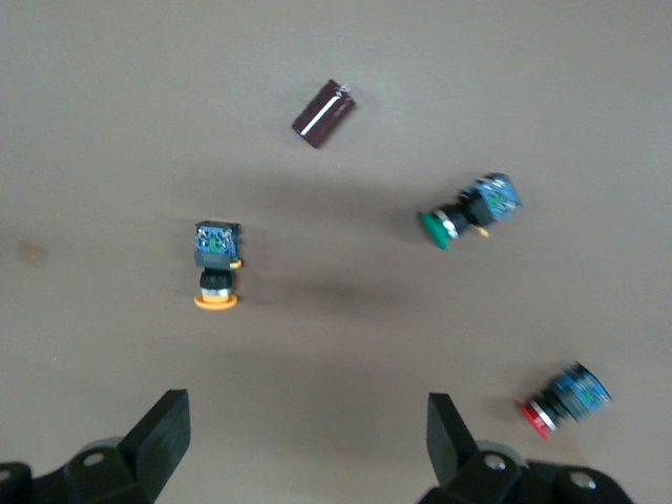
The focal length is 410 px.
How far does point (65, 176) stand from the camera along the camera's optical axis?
37.9cm

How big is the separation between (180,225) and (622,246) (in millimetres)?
419

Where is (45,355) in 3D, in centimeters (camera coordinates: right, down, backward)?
(-31.4, 10.9, -43.1)

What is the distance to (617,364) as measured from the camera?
413mm

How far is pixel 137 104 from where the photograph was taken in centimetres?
35.9

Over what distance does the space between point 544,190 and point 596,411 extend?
0.249 metres

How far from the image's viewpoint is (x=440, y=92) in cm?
34.8

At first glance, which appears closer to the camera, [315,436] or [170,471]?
[170,471]

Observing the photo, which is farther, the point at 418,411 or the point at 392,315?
the point at 418,411

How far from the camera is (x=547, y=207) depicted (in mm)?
372

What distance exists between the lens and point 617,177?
0.363 meters

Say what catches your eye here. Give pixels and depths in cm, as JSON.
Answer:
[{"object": "red button", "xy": [562, 400], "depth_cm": 39.7}]

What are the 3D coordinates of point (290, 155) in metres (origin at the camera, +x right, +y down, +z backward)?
(-0.044, -0.088, -0.367)

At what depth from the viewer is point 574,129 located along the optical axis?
35.3cm

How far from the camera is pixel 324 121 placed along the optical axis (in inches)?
13.26

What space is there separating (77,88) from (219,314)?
243 millimetres

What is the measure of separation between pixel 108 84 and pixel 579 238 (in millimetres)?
450
